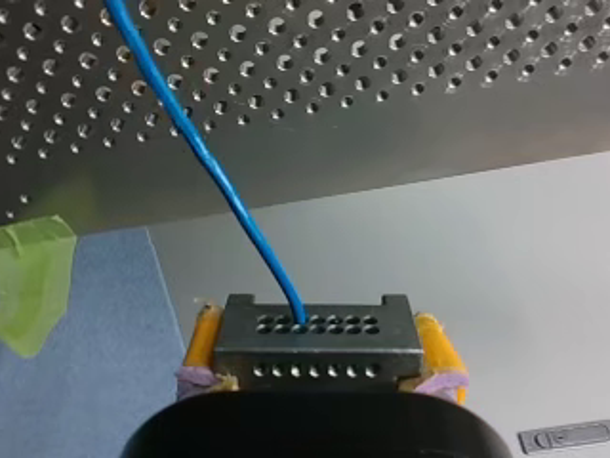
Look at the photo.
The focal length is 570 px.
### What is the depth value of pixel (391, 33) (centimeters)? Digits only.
30.1

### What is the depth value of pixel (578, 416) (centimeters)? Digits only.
69.4

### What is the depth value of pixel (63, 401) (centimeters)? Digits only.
57.9

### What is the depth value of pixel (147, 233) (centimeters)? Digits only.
55.4

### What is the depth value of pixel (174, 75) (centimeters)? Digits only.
31.3

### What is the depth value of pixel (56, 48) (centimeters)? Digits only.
30.1

